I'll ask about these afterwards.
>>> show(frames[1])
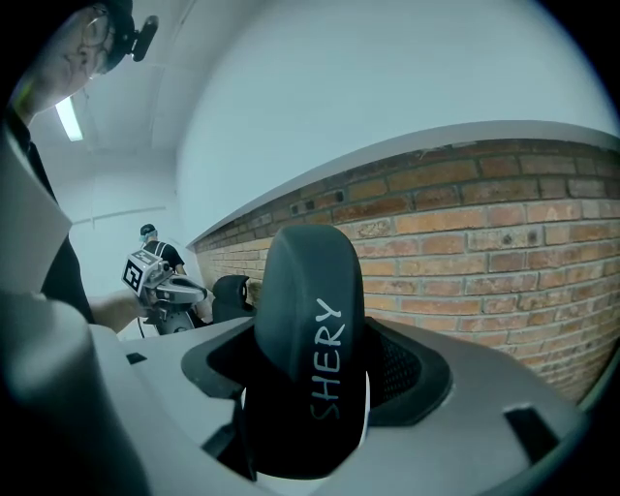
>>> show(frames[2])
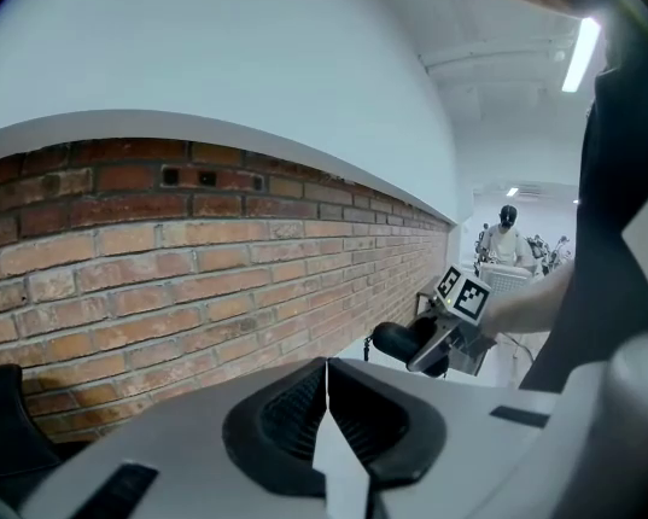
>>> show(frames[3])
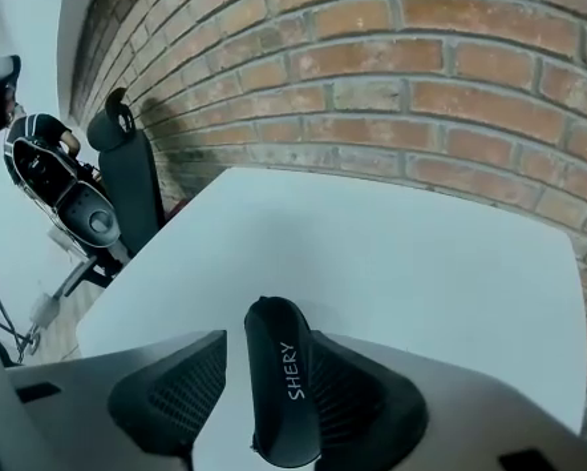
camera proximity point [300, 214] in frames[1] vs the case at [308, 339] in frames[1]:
case at [308, 339] in frames[1]
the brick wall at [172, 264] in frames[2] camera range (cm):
30
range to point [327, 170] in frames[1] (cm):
35
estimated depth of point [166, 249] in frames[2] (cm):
29
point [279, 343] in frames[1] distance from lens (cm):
7
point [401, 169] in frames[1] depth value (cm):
32
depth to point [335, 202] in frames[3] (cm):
37
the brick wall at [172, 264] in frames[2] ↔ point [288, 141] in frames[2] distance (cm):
33
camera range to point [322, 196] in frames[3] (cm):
39
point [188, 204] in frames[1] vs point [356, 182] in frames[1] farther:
point [188, 204] in frames[1]
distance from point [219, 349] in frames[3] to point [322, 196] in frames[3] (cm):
34
